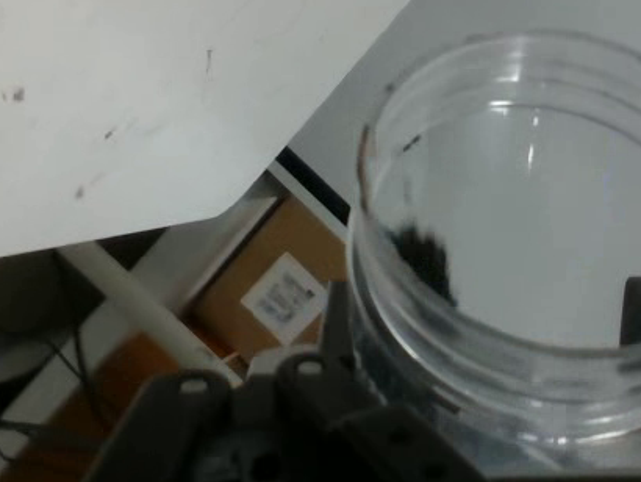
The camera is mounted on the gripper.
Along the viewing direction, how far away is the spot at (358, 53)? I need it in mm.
The range from the camera to the spot at (358, 53) is 708 millimetres.
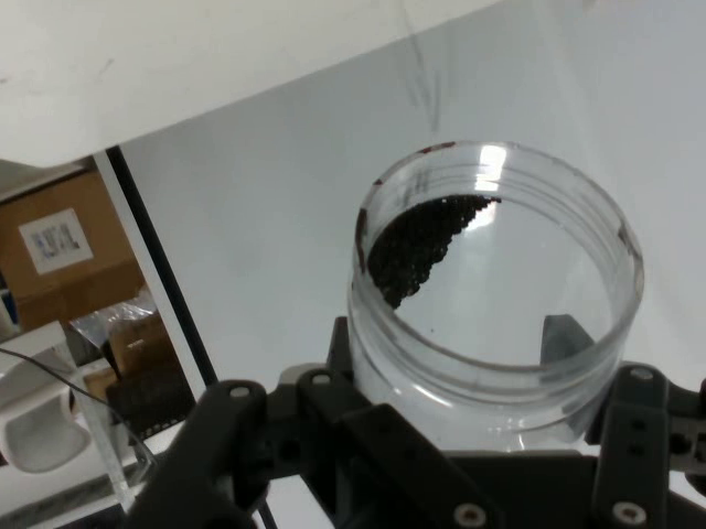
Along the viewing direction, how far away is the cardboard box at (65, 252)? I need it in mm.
The range from the camera to the cardboard box at (65, 252) is 1158 millimetres.
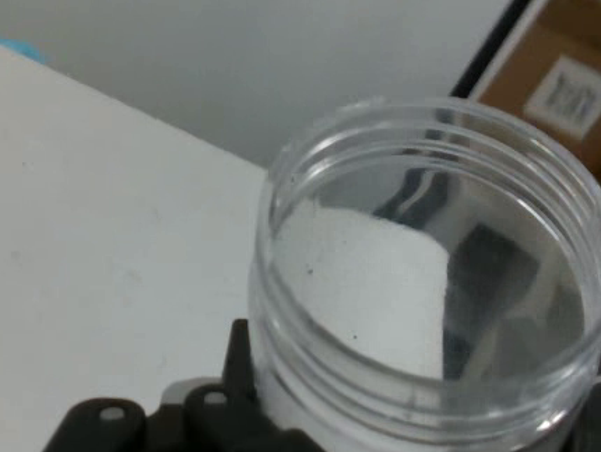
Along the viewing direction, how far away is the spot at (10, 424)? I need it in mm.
The range from the camera to the spot at (10, 424) is 476 millimetres.
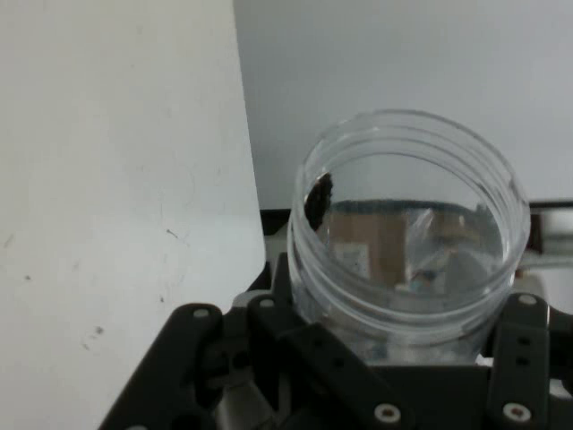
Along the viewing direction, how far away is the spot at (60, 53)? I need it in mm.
The range from the camera to the spot at (60, 53) is 413 millimetres.
